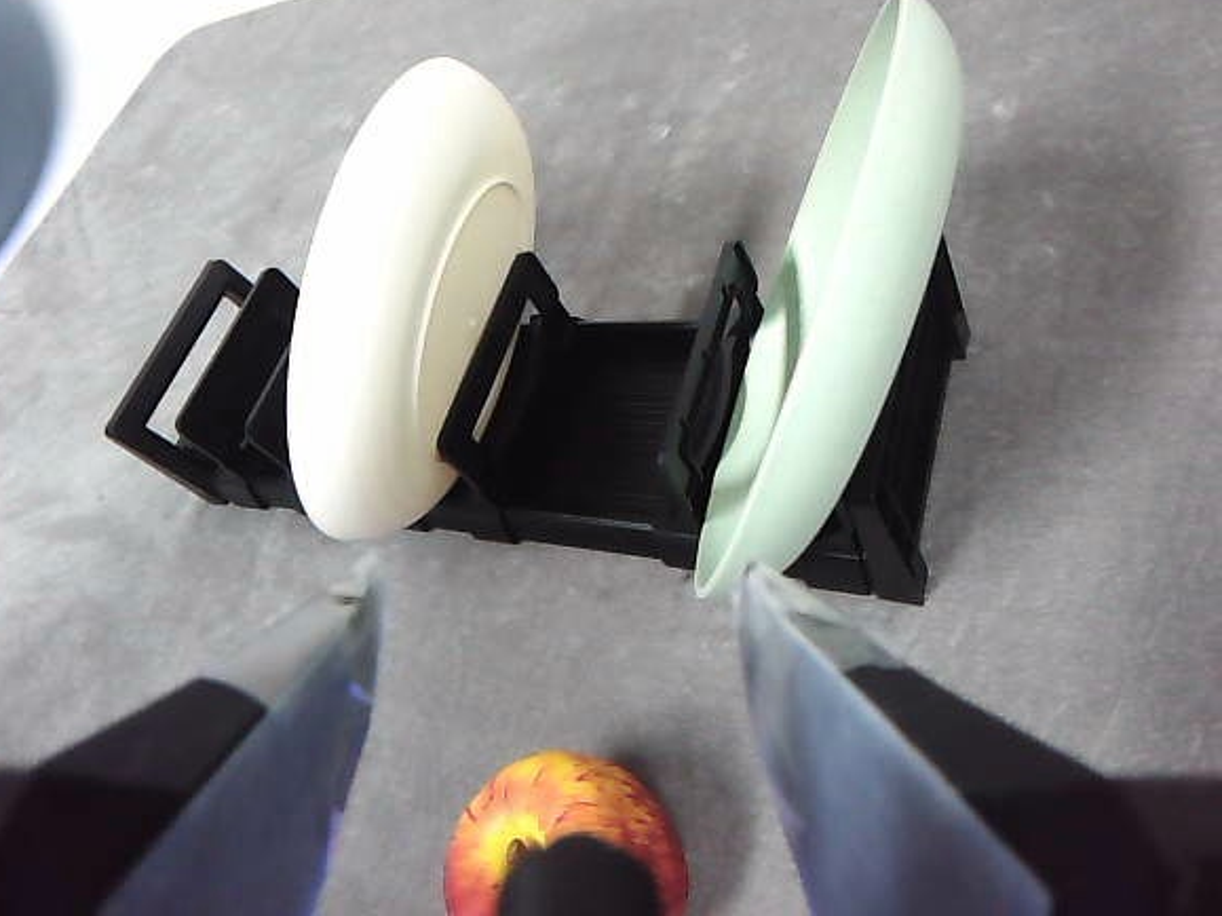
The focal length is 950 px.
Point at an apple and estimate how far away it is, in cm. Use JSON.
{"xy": [549, 798], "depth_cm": 29.2}
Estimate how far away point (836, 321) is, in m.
0.225
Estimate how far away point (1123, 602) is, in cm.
30.9
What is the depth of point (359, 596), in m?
0.116
